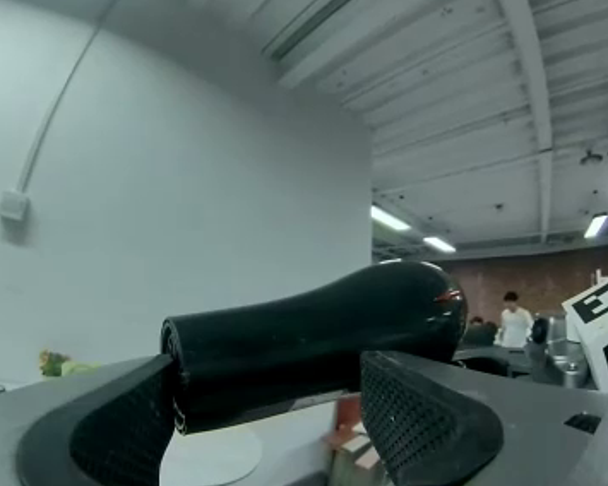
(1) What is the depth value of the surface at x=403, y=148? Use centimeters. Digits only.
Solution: 227.5
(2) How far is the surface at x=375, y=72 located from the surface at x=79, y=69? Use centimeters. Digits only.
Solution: 162.0
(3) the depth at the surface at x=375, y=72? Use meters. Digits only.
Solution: 1.477
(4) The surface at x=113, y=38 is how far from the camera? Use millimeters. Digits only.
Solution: 729
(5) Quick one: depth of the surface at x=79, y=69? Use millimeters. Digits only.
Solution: 647
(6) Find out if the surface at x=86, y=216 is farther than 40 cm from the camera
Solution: Yes.
